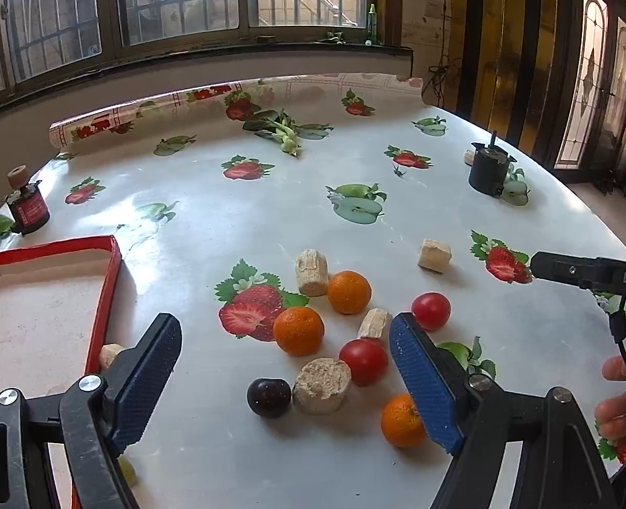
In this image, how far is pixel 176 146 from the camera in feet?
1.704

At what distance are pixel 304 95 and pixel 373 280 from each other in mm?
514

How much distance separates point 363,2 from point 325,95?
101.3cm

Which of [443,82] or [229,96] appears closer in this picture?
[229,96]

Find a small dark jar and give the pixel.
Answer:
(28, 209)

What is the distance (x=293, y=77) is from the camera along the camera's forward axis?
0.598 metres

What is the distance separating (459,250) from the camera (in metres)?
0.323

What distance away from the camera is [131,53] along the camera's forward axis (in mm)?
1058

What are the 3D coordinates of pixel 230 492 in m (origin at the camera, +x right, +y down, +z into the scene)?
(-0.045, 0.144, 0.148)

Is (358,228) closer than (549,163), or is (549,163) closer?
(358,228)

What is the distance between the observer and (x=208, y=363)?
21.8 centimetres

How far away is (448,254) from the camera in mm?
279

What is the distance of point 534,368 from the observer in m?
0.210

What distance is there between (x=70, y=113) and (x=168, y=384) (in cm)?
148.3

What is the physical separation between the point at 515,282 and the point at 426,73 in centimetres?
143.2

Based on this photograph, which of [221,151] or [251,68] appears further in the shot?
[251,68]

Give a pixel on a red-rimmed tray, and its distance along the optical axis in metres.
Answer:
[112, 260], 0.251 metres

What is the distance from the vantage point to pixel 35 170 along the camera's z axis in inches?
44.24

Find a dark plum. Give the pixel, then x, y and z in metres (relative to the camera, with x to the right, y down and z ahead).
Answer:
[269,397], at (-0.025, 0.088, 0.181)

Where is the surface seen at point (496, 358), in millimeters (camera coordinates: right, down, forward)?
(152, 87, 222)
